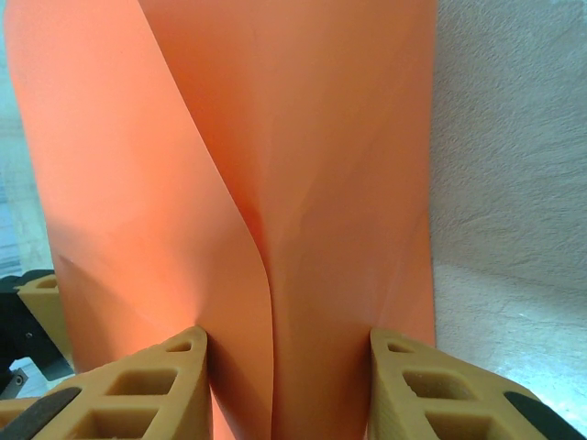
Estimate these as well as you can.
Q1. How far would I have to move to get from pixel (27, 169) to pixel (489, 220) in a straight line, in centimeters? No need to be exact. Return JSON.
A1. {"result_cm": 51}

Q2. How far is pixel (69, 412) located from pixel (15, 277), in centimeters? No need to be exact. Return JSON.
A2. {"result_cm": 19}

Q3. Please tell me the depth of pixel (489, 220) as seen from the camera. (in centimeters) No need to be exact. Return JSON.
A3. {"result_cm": 10}

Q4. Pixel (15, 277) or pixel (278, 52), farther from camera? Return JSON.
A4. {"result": "pixel (15, 277)"}

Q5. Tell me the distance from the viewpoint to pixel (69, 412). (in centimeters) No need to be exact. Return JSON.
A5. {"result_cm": 6}

